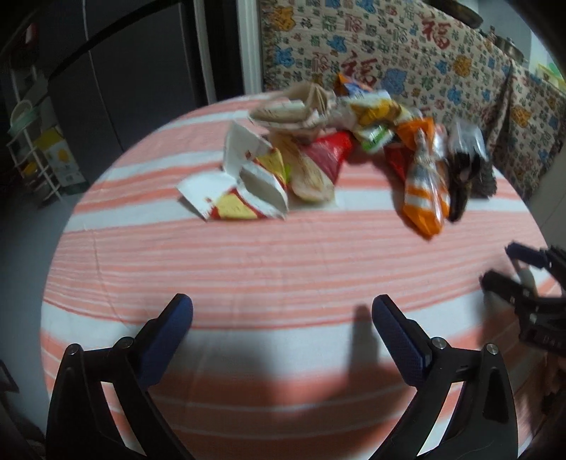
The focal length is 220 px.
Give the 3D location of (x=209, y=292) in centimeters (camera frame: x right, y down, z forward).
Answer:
(-4.0, 3.5, 11.6)

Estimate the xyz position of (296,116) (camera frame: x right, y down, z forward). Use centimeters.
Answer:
(1.2, -8.2, 14.0)

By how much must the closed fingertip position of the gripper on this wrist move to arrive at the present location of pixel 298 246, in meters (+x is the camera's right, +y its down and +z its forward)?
(0.012, -0.025, 0.005)

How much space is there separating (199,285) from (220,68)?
60.1 cm

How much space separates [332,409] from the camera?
77 millimetres

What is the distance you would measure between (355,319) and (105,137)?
0.995m

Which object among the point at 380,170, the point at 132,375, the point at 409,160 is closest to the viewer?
the point at 132,375

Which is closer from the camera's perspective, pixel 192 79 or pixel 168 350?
pixel 168 350

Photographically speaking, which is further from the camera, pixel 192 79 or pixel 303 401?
pixel 192 79

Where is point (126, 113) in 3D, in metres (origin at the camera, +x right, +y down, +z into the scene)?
(-0.554, -0.428, 0.551)

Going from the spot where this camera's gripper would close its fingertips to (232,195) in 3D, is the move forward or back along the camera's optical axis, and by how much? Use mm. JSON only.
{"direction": "forward", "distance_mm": 25}

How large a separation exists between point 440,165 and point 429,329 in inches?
5.15

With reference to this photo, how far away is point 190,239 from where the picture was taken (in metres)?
0.138

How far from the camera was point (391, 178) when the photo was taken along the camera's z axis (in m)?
0.179

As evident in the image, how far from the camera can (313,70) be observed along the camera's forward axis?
0.490 metres

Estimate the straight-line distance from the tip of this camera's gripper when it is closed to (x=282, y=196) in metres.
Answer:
0.059

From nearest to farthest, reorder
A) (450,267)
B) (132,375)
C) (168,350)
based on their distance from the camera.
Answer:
1. (132,375)
2. (168,350)
3. (450,267)

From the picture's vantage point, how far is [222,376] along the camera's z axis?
0.088m

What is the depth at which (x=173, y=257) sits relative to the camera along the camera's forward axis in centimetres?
13.0

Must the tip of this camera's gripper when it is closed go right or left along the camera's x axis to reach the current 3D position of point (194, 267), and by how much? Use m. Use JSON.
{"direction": "left", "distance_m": 0.052}

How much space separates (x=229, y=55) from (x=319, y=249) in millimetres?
590

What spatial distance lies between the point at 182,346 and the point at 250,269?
0.199ft

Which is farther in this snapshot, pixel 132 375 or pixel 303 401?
pixel 303 401

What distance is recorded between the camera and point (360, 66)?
0.457 meters

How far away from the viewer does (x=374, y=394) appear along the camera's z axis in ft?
0.261

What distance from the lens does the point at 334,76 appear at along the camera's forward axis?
49.8 cm
